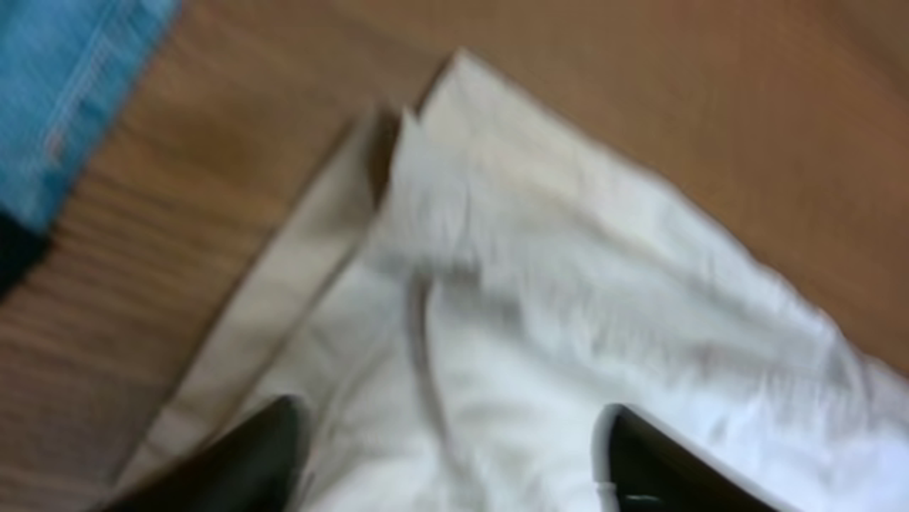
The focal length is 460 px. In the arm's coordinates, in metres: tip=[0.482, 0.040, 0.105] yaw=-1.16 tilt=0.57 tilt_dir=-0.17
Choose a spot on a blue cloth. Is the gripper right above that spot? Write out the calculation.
Blue cloth: at (77, 43)
Where the gripper would land: (367, 337)
Offset right in the image ~ -0.102 m
Offset up in the image ~ 0.107 m
Image right, in the arm's axes = (cos(yaw), sin(yaw)) = (cos(-1.16), sin(-1.16)) = (0.399, -0.917)
Image up, in the arm's axes = (-sin(yaw), cos(yaw)) = (0.917, 0.399)
Move = offset right * image right + offset up * image up = -0.102 * (0.399, -0.917) + 0.107 * (0.917, 0.399) = (0.057, 0.136) m
Goal = tip + move = (0.482, 0.040) + (0.057, 0.136) = (0.539, 0.176) m
Length of the move = sqrt(0.057**2 + 0.136**2) = 0.147 m
Lined up (within 0.02 m)? 0.147 >= 0.02, so no
